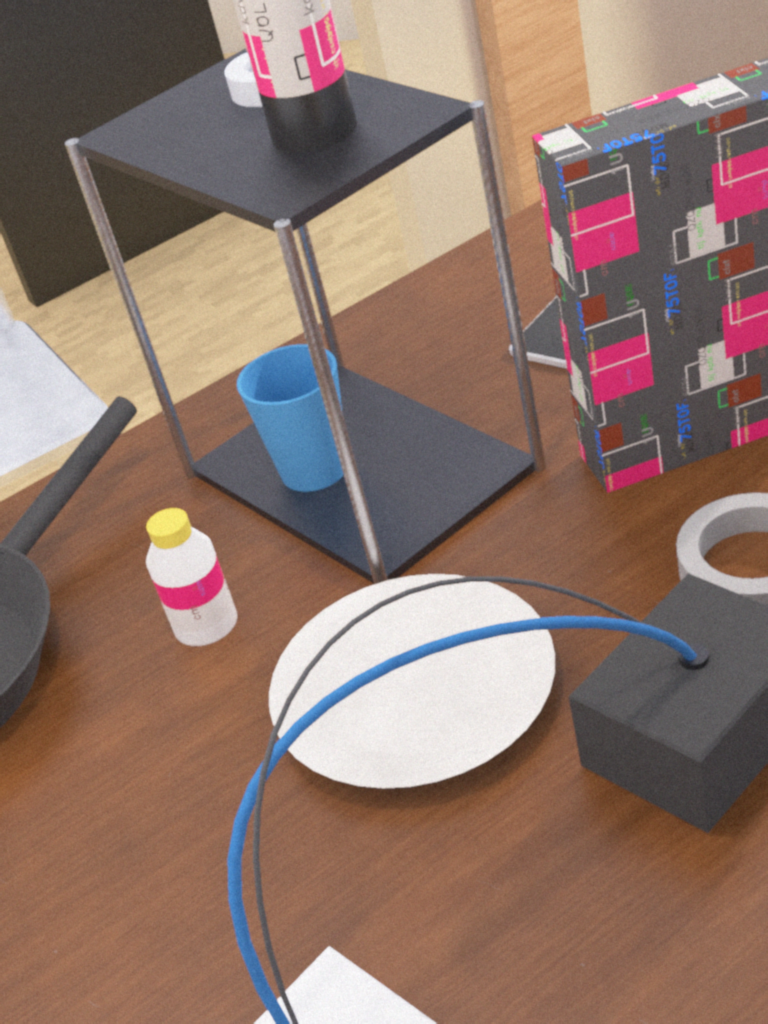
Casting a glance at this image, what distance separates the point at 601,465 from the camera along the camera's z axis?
1.156 meters

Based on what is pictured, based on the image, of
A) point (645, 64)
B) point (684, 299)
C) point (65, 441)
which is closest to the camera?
point (684, 299)

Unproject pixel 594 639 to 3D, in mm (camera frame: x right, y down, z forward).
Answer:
(147, 89, 1051)

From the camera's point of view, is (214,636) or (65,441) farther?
(65,441)

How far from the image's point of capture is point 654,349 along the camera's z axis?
1.101 meters

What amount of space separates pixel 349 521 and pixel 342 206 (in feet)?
8.379

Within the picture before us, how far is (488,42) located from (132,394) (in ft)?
4.010

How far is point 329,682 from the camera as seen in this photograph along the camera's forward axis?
1062mm

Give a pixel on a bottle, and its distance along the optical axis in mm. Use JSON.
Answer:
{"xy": [189, 579], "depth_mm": 1088}

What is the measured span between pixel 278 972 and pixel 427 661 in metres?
0.357

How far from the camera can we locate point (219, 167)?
40.10 inches

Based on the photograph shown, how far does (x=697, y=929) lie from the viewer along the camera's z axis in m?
0.859

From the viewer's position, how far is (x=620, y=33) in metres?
2.445

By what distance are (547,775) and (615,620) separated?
6.04 inches

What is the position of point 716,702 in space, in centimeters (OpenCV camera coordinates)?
(19.7, 11.3, 89.5)

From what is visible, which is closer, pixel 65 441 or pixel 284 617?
pixel 284 617

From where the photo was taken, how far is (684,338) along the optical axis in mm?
1103

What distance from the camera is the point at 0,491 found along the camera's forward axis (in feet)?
9.845
